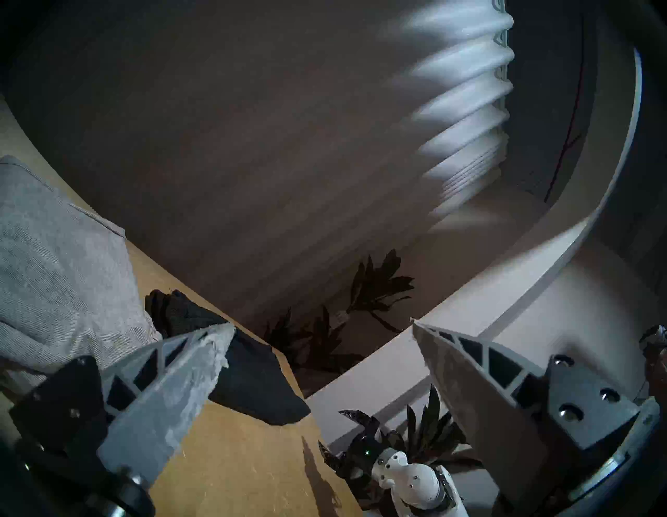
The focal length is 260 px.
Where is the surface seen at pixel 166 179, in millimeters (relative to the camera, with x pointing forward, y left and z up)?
(853, 578, 276)

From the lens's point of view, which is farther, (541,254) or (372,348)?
(372,348)

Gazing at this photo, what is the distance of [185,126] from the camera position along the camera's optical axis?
2.584 feet

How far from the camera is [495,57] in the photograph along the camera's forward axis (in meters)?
1.24

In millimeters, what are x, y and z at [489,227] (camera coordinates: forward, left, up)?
(1899, -1285, 232)

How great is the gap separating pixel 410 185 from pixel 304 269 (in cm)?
83.6

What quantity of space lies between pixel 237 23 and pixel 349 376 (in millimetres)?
1353

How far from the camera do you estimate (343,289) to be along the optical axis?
184.9 cm

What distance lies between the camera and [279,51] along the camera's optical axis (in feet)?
2.58

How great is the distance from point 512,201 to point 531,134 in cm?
119.9

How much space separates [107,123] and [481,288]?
1.56m

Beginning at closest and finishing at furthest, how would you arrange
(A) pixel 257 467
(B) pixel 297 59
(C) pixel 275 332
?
(A) pixel 257 467 < (B) pixel 297 59 < (C) pixel 275 332

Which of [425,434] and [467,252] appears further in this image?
[467,252]

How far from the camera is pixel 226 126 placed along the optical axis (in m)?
0.85

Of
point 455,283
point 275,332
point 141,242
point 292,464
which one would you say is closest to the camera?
point 292,464

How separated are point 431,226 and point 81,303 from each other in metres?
2.10

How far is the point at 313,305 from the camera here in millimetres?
1797

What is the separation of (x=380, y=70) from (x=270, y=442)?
1349 millimetres

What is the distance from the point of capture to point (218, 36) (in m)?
0.66

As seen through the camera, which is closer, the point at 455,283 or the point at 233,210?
the point at 233,210

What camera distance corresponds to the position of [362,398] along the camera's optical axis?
991 millimetres

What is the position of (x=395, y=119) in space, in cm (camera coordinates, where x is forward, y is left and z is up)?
(120.7, -33.7, 68.3)

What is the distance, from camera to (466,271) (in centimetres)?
176.7
